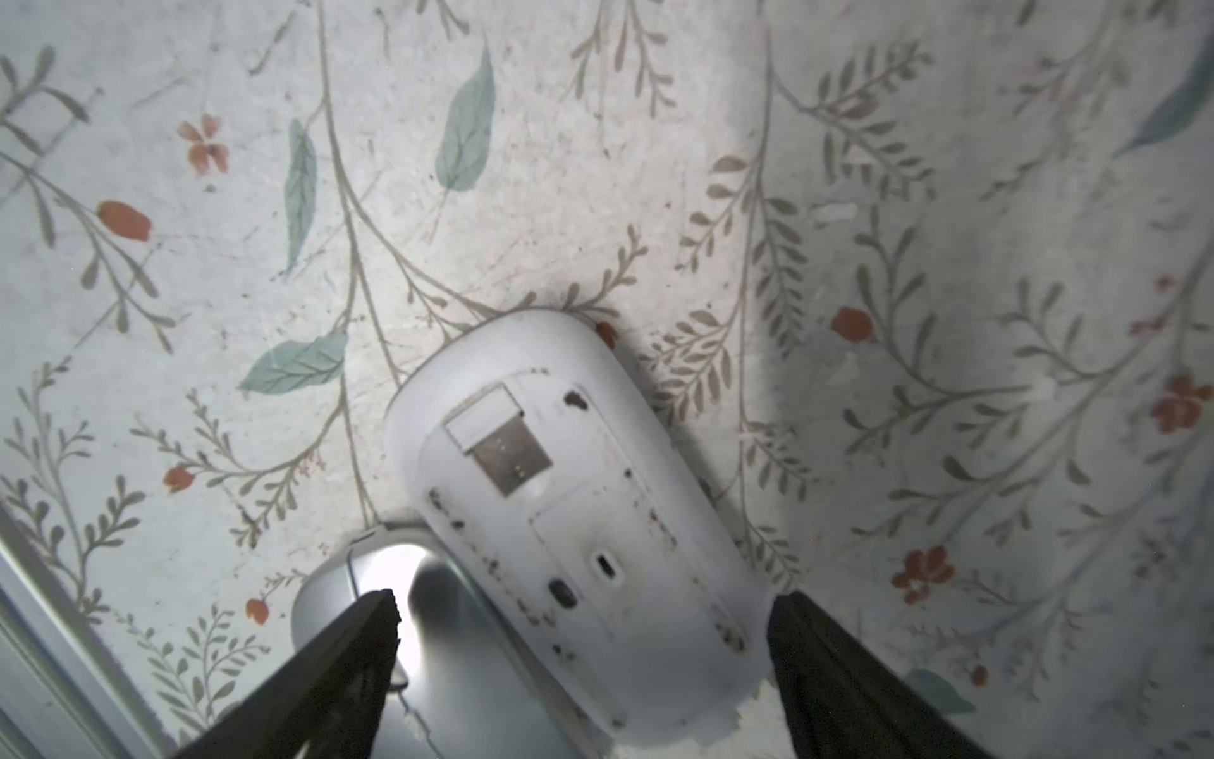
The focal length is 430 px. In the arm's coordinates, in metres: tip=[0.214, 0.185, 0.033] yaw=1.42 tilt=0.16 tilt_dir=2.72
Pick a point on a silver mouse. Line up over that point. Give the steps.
Silver mouse: at (454, 658)
Where the gripper would land: (590, 605)
Gap right in the image: about -0.035 m
Gap up in the image: about -0.023 m
Image right, in the arm's axes = (cos(yaw), sin(yaw)) = (cos(1.42), sin(1.42)) = (0.150, 0.989)
Image up, in the arm's axes = (-sin(yaw), cos(yaw)) = (-0.989, 0.150)
Move = gap right * image right + gap up * image up = -0.035 * (0.150, 0.989) + (-0.023) * (-0.989, 0.150) = (0.017, -0.038) m
Goal = tip + move = (0.214, 0.185) + (0.017, -0.038) = (0.231, 0.147) m
Length of the move = sqrt(0.017^2 + (-0.038)^2) = 0.042 m
Lined up before moving (within 0.02 m)? 0.042 >= 0.02, so no
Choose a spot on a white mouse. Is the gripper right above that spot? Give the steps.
White mouse: at (564, 526)
Where the gripper would land: (590, 605)
Gap right in the image: about -0.006 m
Gap up in the image: about 0.019 m
Image right, in the arm's axes = (cos(yaw), sin(yaw)) = (cos(1.42), sin(1.42)) = (0.150, 0.989)
Image up, in the arm's axes = (-sin(yaw), cos(yaw)) = (-0.989, 0.150)
Move = gap right * image right + gap up * image up = -0.006 * (0.150, 0.989) + 0.019 * (-0.989, 0.150) = (-0.020, -0.003) m
Goal = tip + move = (0.214, 0.185) + (-0.020, -0.003) = (0.194, 0.182) m
Length of the move = sqrt((-0.020)^2 + (-0.003)^2) = 0.02022 m
Lined up (within 0.02 m)? 0.02022 >= 0.02, so no
